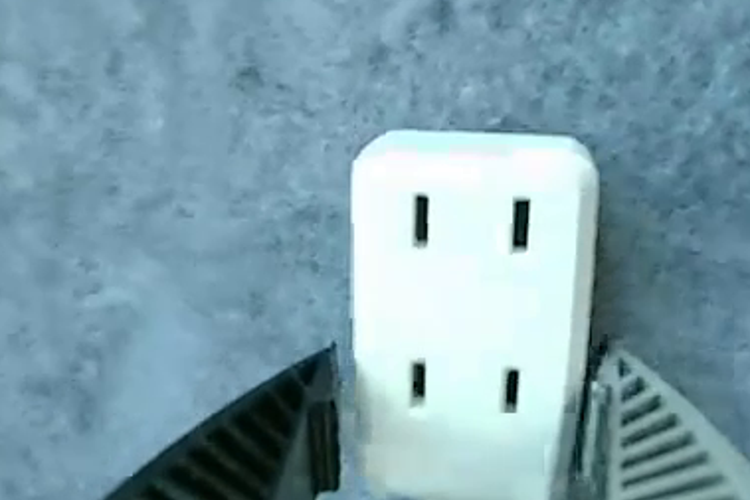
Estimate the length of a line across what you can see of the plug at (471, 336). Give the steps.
True span ≈ 3.0 cm
Opposite edges: (354, 333), (589, 340)
Span in the image = √((589 - 354)² + (340 - 333)²) = 235 px
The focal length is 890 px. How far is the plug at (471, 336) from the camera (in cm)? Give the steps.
Distance from the camera = focal length · true span / span in the image = 890 · 3.0 / 235 = 11.4 cm
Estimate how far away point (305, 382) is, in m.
0.12
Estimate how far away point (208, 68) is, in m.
0.13
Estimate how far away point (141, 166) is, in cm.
14.0
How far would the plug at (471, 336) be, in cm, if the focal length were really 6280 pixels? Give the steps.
Distance from the camera = focal length · true span / span in the image = 6280 · 3.0 / 235 = 80.2 cm
